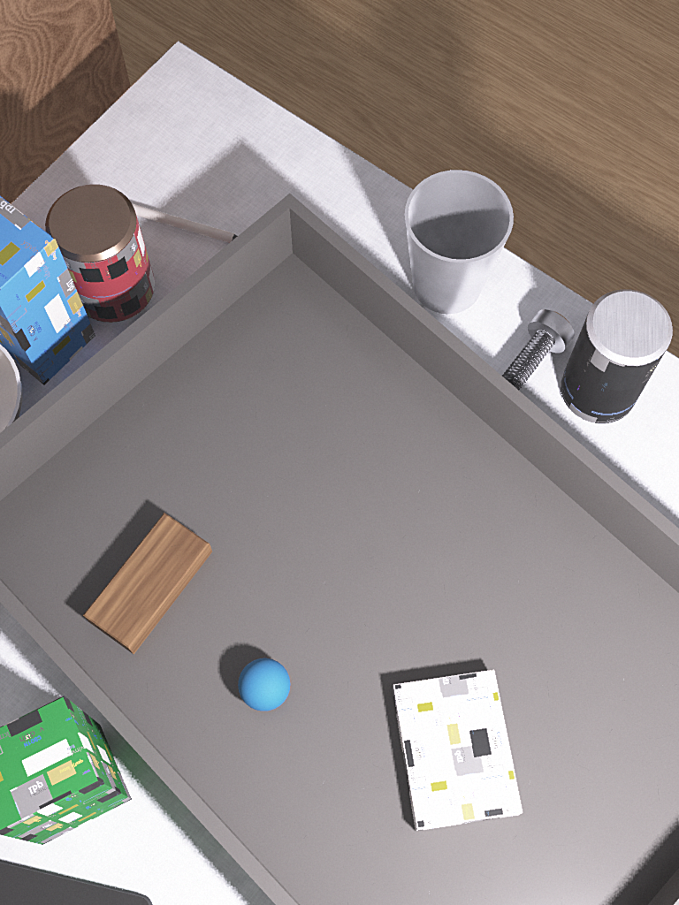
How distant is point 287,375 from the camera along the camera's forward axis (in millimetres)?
1005

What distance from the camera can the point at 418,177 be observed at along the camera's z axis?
71.98 inches

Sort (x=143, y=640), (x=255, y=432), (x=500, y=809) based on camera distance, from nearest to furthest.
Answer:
1. (x=500, y=809)
2. (x=143, y=640)
3. (x=255, y=432)

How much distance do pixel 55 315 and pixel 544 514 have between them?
433 mm

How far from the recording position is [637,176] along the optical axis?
1.830 m

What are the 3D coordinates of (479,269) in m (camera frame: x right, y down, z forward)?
(0.115, -0.149, 0.948)

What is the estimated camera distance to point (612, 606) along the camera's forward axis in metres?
0.930

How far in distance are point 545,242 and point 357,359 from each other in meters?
0.864

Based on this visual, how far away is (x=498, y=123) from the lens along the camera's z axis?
6.125 ft

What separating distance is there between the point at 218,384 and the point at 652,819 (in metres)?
0.494

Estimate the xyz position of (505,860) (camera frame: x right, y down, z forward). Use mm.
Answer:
(123, 302, 858)

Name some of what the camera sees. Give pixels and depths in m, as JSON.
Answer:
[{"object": "can", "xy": [615, 355], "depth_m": 0.881}, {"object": "pen", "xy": [184, 224], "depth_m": 1.055}]

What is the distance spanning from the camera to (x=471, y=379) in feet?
3.110

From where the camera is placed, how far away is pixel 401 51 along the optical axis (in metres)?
1.920

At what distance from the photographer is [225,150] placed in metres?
1.096

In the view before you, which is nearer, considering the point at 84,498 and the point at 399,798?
the point at 399,798

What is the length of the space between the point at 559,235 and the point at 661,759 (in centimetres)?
107.2

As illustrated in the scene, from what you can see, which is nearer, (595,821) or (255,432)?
(595,821)
